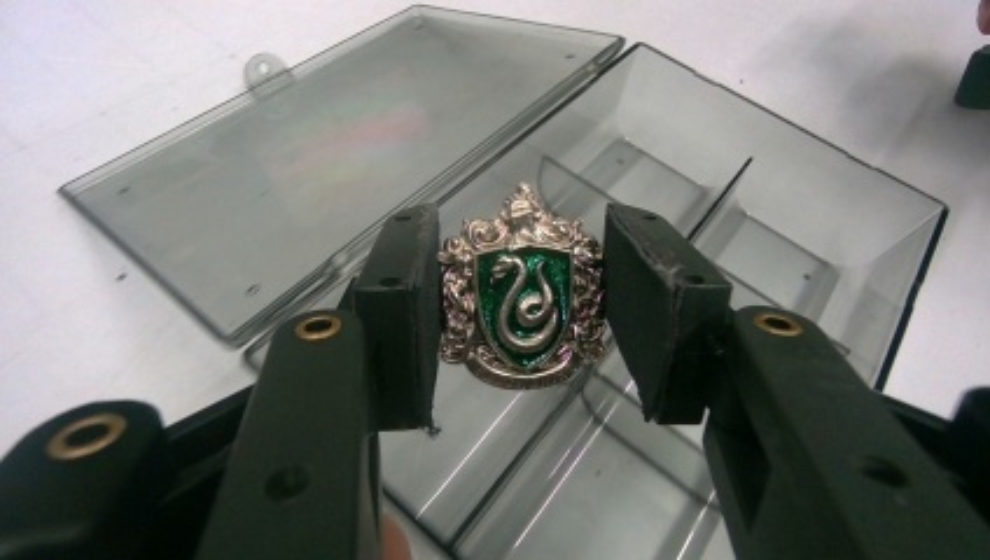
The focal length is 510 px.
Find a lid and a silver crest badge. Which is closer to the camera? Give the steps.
Lid: at (246, 204), depth ≈ 19.2 cm
Silver crest badge: at (521, 262), depth ≈ 9.2 cm
Compare the depths: 9.2 < 19.2
Answer: silver crest badge
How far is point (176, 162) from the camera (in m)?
0.199
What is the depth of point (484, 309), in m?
0.092
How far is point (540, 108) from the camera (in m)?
0.241
